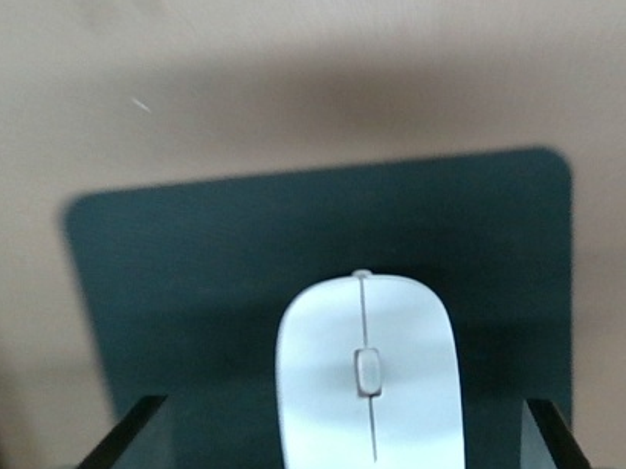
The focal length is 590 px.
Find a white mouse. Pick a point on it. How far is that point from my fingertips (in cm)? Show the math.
Where the fingertips would meet: at (349, 412), depth ~ 16.4 cm
White mouse: at (367, 349), depth ~ 18.5 cm
Ahead = object depth - fingertip depth = 18.5 - 16.4 = 2.1 cm
Right of the fingertips ~ 0.4 cm
Down from the fingertips ~ -1.2 cm
Straight-line distance = sqrt(ahead**2 + right**2 + down**2) = sqrt(2.1**2 + 0.4**2 + (-1.2)**2) = 2.5 cm
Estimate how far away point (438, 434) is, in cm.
19.0
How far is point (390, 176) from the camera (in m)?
0.186
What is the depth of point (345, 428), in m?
0.188
